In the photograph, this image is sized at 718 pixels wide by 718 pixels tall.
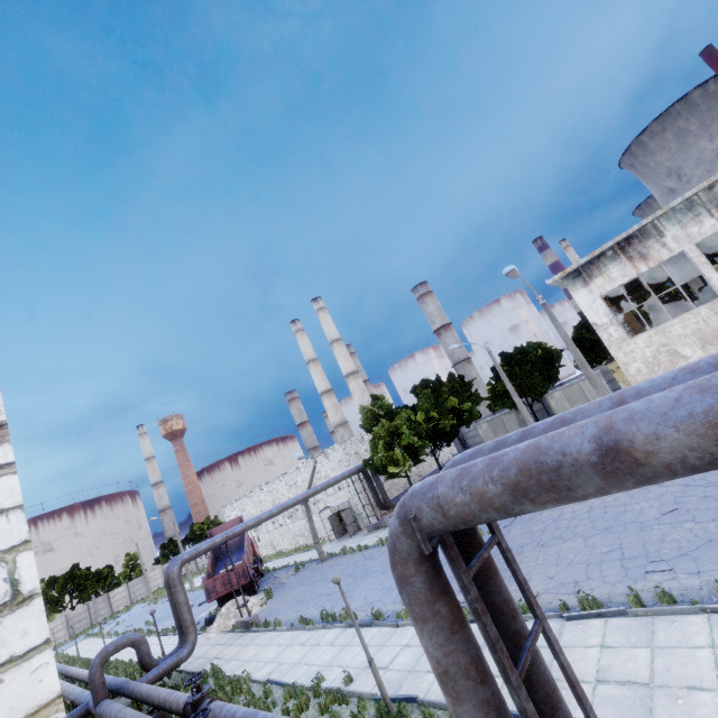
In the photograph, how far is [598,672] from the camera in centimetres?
733

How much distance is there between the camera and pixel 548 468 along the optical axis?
292 cm

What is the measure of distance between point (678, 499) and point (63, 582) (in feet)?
270

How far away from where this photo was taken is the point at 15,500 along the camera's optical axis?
2016 millimetres

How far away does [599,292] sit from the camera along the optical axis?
1866cm

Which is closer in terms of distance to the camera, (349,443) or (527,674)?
(527,674)

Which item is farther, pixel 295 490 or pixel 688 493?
pixel 295 490

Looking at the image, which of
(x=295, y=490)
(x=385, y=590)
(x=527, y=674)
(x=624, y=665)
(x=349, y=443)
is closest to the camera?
(x=527, y=674)

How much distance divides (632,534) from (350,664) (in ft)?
33.5

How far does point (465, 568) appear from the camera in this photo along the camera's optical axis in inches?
152

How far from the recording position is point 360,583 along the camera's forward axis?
19.1 metres

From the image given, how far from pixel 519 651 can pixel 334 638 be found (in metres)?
12.8

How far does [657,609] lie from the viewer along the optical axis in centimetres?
803

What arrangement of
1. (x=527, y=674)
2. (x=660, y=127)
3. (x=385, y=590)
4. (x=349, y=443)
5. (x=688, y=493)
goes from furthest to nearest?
1. (x=660, y=127)
2. (x=349, y=443)
3. (x=385, y=590)
4. (x=688, y=493)
5. (x=527, y=674)

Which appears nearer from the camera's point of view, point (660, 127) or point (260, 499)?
point (260, 499)

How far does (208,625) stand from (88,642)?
3654cm

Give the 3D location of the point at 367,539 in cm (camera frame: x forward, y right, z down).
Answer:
(2852, 67, 1430)

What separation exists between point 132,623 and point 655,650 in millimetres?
54881

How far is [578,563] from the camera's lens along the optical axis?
11.5 metres

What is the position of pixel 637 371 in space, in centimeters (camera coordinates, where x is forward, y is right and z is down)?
(1797, 1395, 65)

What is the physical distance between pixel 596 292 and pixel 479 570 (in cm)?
1888

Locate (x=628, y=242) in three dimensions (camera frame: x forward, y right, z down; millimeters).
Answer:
(17703, 13305, -5726)

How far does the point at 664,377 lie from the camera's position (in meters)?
3.31
